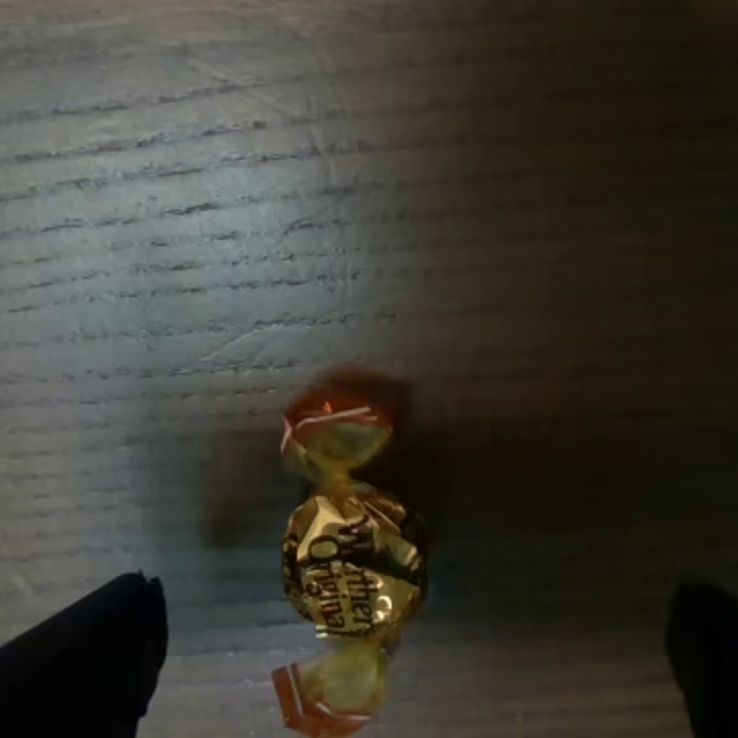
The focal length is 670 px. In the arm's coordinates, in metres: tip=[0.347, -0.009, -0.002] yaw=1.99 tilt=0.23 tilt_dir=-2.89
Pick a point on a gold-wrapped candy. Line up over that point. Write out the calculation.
Gold-wrapped candy: pixel (351, 564)
Where the gripper would land: (426, 581)
Gap right in the picture: about -0.011 m
Gap up in the picture: about 0.005 m
Picture right, in the arm's axes = (cos(yaw), sin(yaw)) = (cos(1.99), sin(1.99)) = (-0.407, 0.913)
Picture up, in the arm's axes = (-sin(yaw), cos(yaw)) = (-0.913, -0.407)
Move = gap right * picture right + gap up * picture up = -0.011 * (-0.407, 0.913) + 0.005 * (-0.913, -0.407) = (0.000, -0.012) m
Target = tip + move = (0.347, -0.009) + (0.000, -0.012) = (0.347, -0.021) m
Length of the move = sqrt(0.000^2 + (-0.012)^2) = 0.012 m
Lined up before the move (within 0.02 m)? 0.012 < 0.02, so yes
